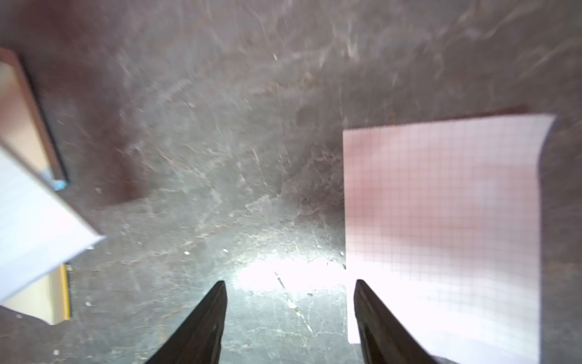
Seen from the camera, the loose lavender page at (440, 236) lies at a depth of eleven centimetres.
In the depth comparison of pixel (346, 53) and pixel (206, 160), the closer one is pixel (346, 53).
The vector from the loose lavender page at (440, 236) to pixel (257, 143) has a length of twelve centimetres.
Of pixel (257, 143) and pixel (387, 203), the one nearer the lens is pixel (387, 203).
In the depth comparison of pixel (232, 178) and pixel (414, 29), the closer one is pixel (414, 29).
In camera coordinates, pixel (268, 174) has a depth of fourteen centimetres.
